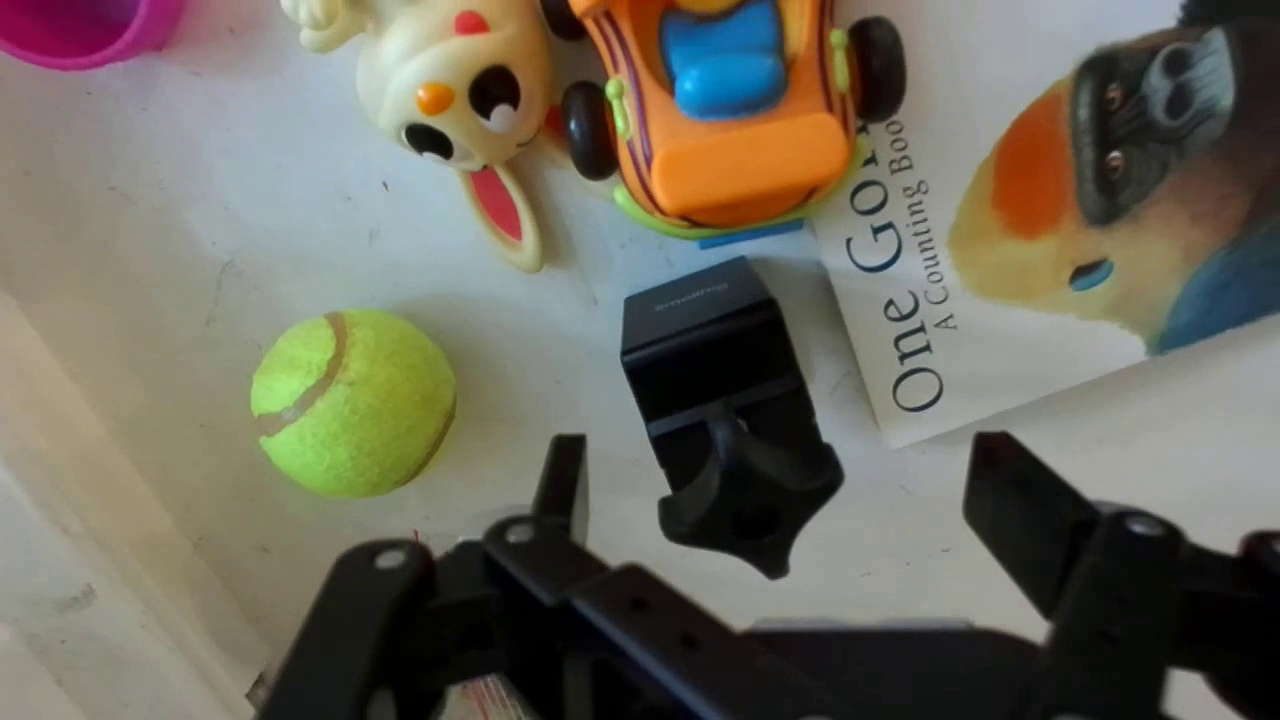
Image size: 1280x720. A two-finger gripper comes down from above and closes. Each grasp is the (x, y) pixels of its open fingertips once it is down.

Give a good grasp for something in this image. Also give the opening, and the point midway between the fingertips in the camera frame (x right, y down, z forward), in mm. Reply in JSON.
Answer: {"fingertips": [[260, 306], [464, 464]], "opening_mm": 81, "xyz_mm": [-91, 7, 240]}

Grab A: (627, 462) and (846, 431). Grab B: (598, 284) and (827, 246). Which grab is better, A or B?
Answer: A

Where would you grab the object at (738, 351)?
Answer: [[621, 458], [851, 419]]

